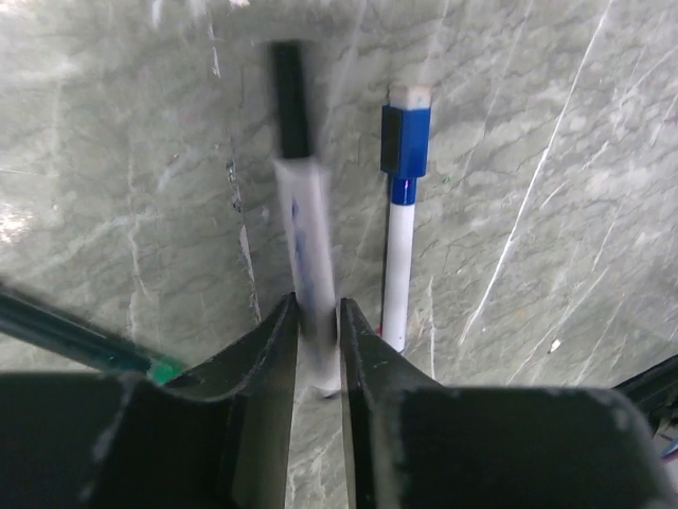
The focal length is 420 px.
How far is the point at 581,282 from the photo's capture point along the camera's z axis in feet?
0.77

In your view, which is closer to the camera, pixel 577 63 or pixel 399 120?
pixel 399 120

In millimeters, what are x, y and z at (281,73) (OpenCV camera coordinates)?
(-16, -52, 116)

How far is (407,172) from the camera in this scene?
14.0 cm

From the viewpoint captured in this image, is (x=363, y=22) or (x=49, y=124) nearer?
(x=49, y=124)

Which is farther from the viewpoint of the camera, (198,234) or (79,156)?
(198,234)

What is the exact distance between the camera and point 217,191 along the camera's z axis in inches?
5.01

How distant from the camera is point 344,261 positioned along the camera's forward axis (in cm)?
15.8

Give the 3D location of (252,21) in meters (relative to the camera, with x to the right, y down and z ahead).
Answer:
(-0.023, -0.064, 0.113)

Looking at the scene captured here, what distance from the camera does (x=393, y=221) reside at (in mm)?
151

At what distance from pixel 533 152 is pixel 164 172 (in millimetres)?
148

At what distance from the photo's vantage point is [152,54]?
0.348 ft

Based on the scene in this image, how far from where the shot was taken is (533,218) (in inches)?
7.66

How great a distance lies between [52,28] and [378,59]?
0.09 m

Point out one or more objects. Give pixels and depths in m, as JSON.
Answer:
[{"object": "black-ended pen", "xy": [305, 228], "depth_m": 0.129}, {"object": "blue pen", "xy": [398, 244], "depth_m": 0.155}, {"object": "dark green pen", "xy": [64, 331], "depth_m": 0.119}]

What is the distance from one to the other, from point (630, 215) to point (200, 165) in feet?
0.75

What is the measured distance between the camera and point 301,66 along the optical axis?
0.386 feet

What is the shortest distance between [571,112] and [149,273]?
0.18 meters
